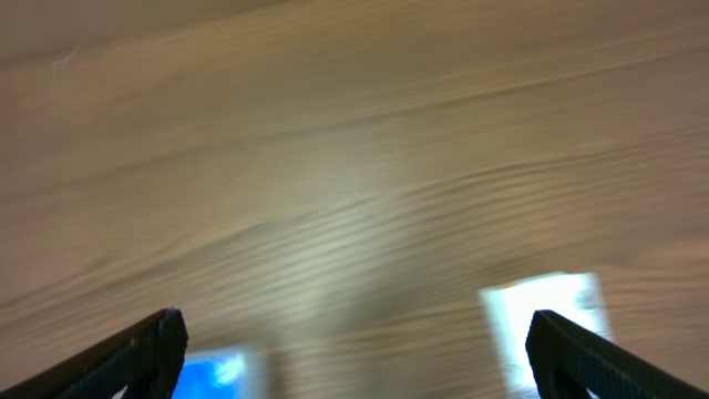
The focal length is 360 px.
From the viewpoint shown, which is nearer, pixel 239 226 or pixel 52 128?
pixel 239 226

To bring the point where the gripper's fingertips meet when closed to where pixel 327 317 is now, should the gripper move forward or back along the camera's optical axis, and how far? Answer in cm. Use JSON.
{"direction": "forward", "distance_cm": 25.2}

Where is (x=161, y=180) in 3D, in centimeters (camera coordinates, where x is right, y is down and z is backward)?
(-20.1, -1.9, -37.8)

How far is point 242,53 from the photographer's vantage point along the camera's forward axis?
16.14 inches

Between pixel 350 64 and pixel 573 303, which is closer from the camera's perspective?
pixel 573 303

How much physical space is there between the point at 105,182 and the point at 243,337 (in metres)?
0.220

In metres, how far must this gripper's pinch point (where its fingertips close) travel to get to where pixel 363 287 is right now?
0.263

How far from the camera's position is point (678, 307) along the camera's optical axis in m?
0.346

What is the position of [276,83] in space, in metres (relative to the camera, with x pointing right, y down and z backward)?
(-0.084, -0.128, -0.401)

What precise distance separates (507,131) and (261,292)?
306mm

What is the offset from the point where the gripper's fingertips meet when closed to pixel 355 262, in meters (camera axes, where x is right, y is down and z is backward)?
(0.004, 0.029, -0.263)

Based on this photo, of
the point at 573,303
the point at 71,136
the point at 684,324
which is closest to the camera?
the point at 573,303

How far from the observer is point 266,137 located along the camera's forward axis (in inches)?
15.25

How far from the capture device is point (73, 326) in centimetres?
34.6

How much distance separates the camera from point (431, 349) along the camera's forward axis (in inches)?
13.34

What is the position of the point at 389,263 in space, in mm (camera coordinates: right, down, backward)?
(38, 65, -357)

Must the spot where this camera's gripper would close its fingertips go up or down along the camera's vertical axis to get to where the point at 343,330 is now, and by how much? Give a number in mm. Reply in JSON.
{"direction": "down", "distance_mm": 92}

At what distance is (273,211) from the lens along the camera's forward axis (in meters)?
0.370

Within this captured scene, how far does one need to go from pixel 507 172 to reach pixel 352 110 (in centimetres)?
17.8

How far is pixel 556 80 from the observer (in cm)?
39.9

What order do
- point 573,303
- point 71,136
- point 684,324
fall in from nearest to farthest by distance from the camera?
point 573,303 < point 684,324 < point 71,136

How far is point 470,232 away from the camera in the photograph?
36.3cm

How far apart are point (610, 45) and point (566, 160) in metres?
0.154

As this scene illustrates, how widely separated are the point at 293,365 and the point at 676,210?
41.6cm

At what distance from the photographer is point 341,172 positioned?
1.240 feet

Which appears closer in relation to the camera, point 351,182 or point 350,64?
point 351,182

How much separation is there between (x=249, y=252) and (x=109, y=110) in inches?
9.01
